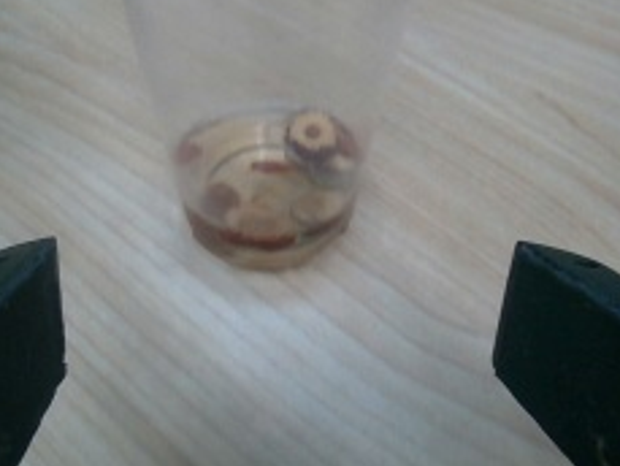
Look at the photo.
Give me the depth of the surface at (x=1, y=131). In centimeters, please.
about 18.6 centimeters
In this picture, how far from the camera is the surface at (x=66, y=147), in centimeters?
about 18.4 centimeters
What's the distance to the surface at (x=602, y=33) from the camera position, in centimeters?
about 24.0 centimeters
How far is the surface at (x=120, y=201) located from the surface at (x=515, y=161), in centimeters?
about 12.2 centimeters
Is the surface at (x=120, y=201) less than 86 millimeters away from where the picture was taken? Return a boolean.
false
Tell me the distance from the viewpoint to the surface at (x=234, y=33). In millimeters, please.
about 104 millimeters
